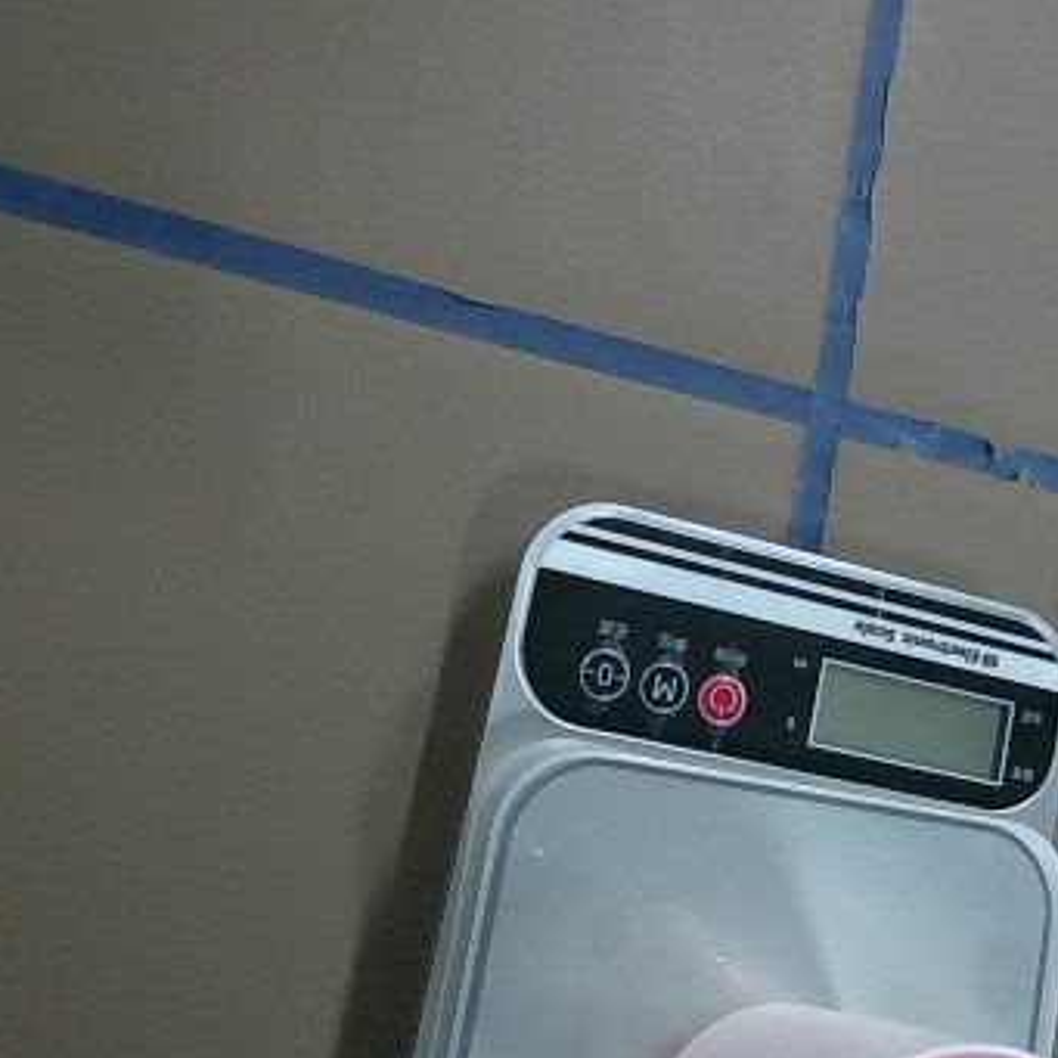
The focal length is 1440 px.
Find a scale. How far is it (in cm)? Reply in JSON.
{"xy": [767, 774], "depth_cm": 33.8}
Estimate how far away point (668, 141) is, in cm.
35.9
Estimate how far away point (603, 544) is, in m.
0.329
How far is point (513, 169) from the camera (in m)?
0.344
